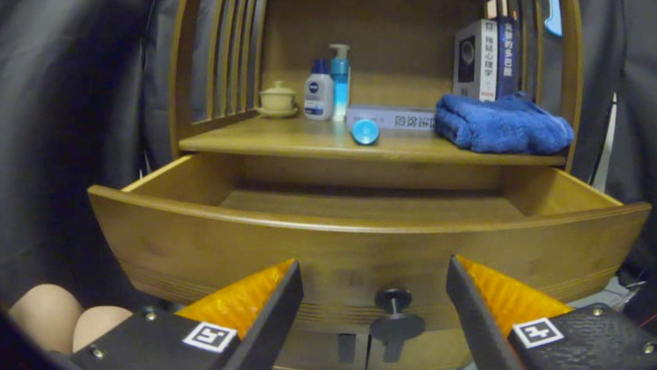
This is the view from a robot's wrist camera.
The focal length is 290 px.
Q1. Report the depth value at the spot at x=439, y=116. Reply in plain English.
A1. Along the camera's viewing axis, the spot at x=439, y=116 is 41.1 cm out.

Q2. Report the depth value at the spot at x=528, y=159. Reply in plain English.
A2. Along the camera's viewing axis, the spot at x=528, y=159 is 30.3 cm out.

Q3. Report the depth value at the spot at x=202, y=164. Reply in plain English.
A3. Along the camera's viewing axis, the spot at x=202, y=164 is 36.5 cm out.

